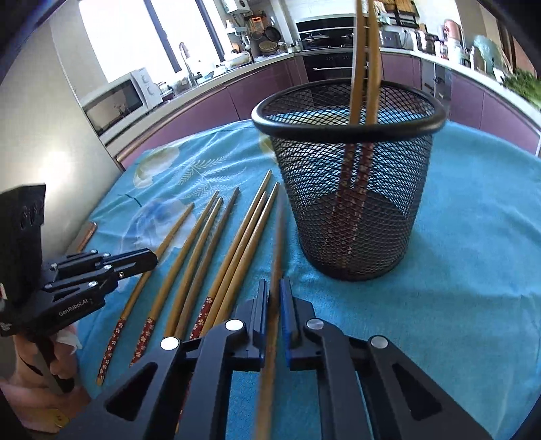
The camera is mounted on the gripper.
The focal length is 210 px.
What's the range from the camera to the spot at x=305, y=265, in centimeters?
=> Measured from the camera, the spot at x=305, y=265 is 13.5cm away.
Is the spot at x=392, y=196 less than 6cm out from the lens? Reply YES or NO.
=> NO
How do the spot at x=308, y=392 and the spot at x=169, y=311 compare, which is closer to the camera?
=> Between the spot at x=169, y=311 and the spot at x=308, y=392, the nearer to the camera turns out to be the spot at x=308, y=392.
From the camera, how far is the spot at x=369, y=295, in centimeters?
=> The range from the camera to the spot at x=369, y=295 is 10.9cm.
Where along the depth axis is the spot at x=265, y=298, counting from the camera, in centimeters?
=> Seen from the camera, the spot at x=265, y=298 lies at a depth of 10.0cm.
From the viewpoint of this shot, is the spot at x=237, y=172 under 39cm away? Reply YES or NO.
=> YES
